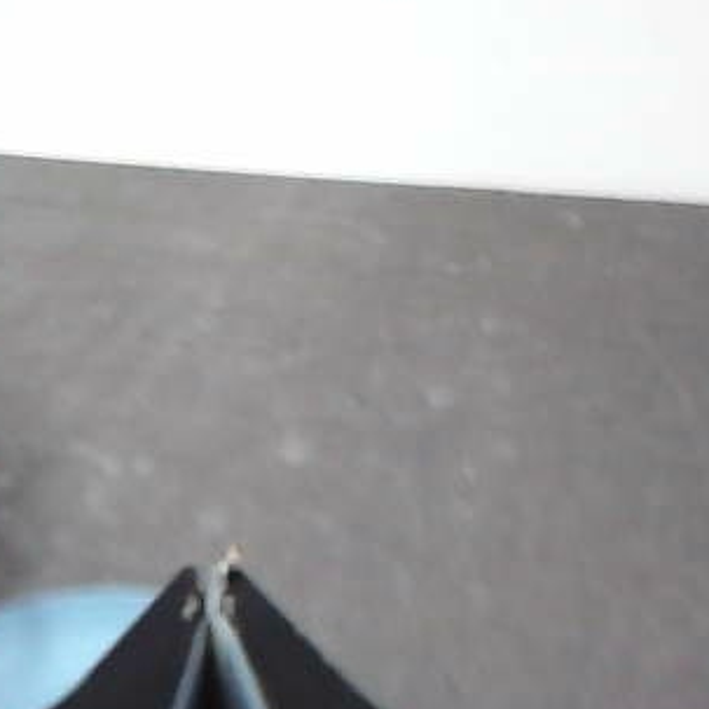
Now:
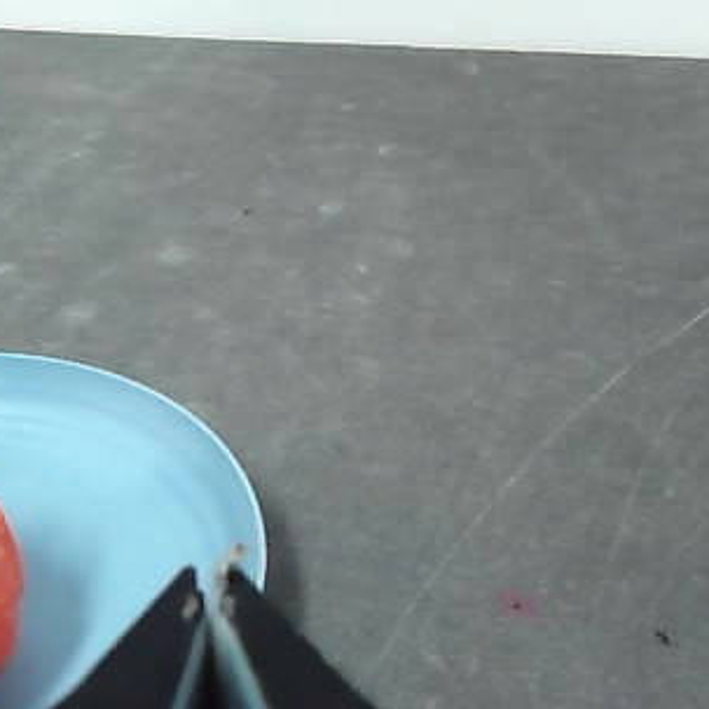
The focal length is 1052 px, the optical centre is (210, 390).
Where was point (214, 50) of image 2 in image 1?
[324, 192]
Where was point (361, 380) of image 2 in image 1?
[470, 609]
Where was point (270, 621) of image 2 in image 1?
on the gripper
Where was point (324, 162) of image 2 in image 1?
[431, 340]
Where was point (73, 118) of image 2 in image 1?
[196, 279]
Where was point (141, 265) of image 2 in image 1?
[266, 464]
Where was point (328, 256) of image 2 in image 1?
[437, 457]
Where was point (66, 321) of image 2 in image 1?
[201, 530]
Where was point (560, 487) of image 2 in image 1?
out of view
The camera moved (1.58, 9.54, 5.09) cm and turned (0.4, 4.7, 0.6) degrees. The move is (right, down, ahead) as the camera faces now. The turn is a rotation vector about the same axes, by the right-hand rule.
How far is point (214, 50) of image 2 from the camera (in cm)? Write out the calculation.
Match in image 1: (324, 192)
Lens distortion: small
Without the rotation = (324, 192) rotated by (-0.4, -4.7, -0.6) degrees = (235, 200)
Disparity in y = 200 - 50 = 150 px
Pixels from centre = 200 - 390 = -190 px
Depth = (focal length * move down - pixels from centre * move ahead) / disparity = (1052 * 9.54 - (-190) * 5.09) / 150 = (10036.08 - (-967.1)) / 150 = 11003.18 / 150 = 73.4 cm
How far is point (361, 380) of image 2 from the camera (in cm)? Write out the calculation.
Match in image 1: (470, 609)
Lens distortion: small
Without the rotation = (470, 609) rotated by (-0.4, -4.7, -0.6) degrees = (383, 611)
Disparity in y = 611 - 380 = 231 px
Pixels from centre = 611 - 390 = 221 px
Depth = (focal length * move down - pixels from centre * move ahead) / disparity = (1052 * 9.54 - 221 * 5.09) / 231 = (10036.08 - 1124.89) / 231 = 8911.19 / 231 = 38.6 cm
